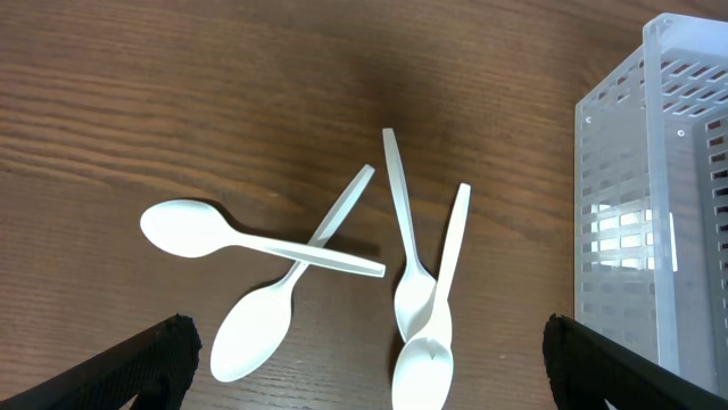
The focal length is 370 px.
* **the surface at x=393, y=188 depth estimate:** 27 cm
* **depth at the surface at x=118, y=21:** 28 cm
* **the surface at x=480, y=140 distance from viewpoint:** 28 cm
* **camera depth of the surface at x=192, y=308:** 24 cm
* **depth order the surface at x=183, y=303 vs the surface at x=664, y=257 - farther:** the surface at x=183, y=303
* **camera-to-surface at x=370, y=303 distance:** 25 cm
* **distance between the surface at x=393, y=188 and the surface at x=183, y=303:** 16 cm
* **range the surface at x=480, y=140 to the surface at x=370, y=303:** 15 cm
